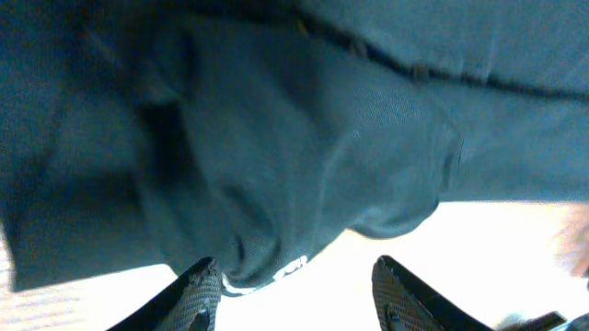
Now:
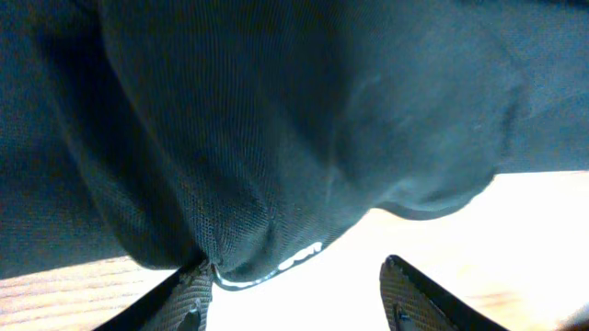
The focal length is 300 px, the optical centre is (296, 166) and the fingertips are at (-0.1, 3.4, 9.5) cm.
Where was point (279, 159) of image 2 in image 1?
[288, 192]
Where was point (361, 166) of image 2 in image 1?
[341, 197]
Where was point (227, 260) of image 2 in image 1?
[242, 269]
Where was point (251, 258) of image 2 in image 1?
[258, 267]
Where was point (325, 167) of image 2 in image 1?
[317, 198]
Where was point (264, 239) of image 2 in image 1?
[272, 252]
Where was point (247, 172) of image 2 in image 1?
[265, 201]
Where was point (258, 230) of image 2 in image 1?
[269, 244]
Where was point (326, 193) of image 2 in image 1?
[316, 218]
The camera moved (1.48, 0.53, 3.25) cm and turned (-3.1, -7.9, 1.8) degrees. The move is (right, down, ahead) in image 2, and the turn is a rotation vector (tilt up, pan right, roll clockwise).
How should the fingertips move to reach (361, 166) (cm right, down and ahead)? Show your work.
Match in image 1: (341, 197)
Lens distortion: small, but the shift is too small to rely on once the turn is undone
Estimated depth ~ 13.5 cm
Right of the camera = (x - centre x) * depth / focal length = (361 - 296) * 13.5 / 300 = 2.9 cm
Down from the camera = (y - centre y) * depth / focal length = (166 - 166) * 13.5 / 300 = 0.0 cm
From the fingertips = (right, down, depth) - fingertips = (2.9, 0.0, 13.5) - (-0.1, 3.4, 9.5) = (3.0, -3.4, 4.0) cm
Would the fingertips close on that exact spot? no
